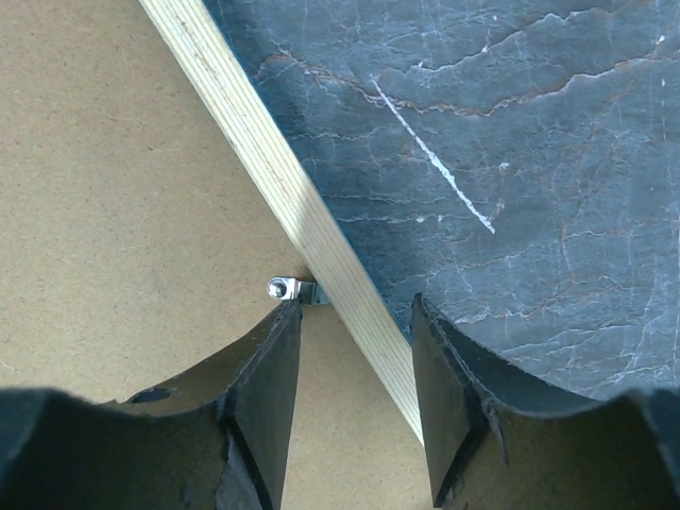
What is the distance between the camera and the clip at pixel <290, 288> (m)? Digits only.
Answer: 0.153
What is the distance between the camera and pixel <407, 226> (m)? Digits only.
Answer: 0.162
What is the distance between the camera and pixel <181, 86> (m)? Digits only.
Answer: 0.141
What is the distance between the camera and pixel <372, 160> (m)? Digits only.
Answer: 0.156
